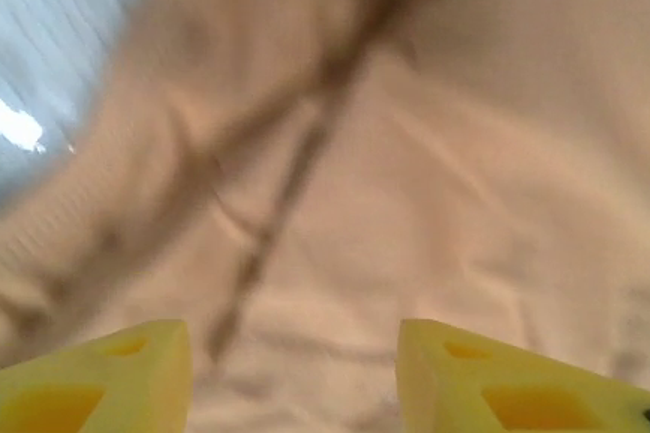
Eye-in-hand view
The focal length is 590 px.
* **TCP to the tan cloth seen at (435, 71) along tool axis:** 0.06 m
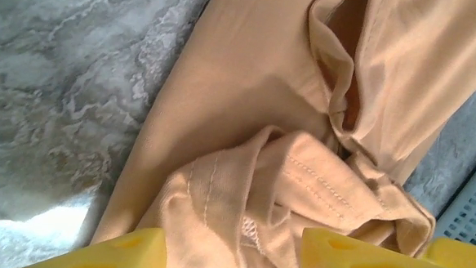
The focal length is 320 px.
* **TCP to the cloth seen at (334, 51) along tool axis:** 0.04 m
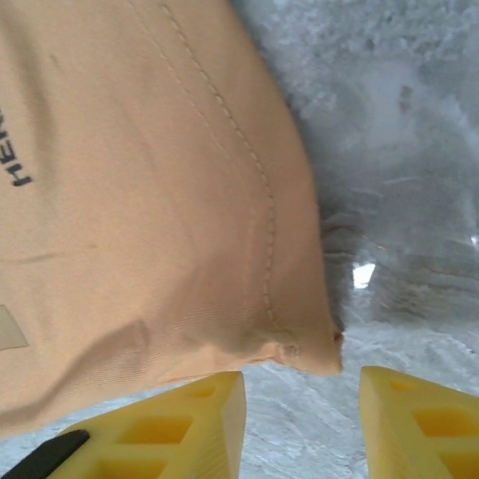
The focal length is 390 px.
* **TCP to the dark lettering seen at (15, 169) along tool axis:** 0.03 m
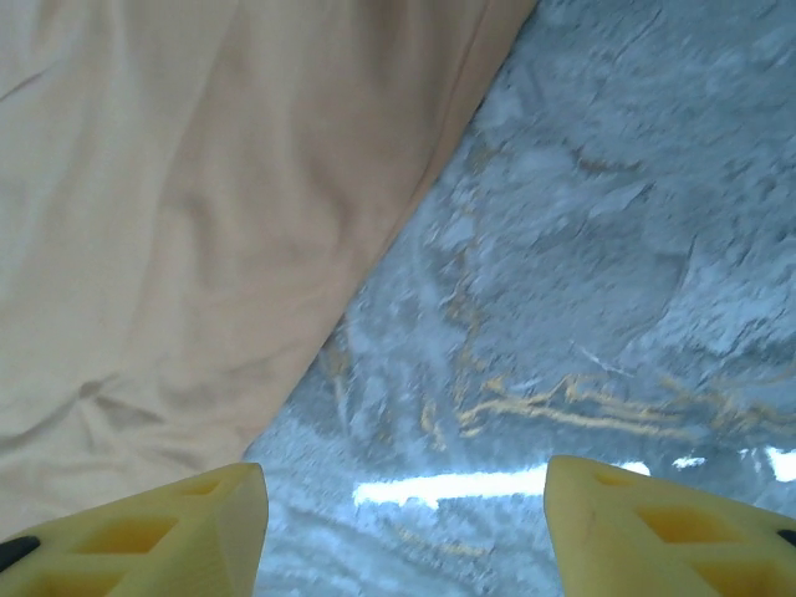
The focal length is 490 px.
* **TCP to the cloth seen at (214, 161) along tool axis:** 0.10 m
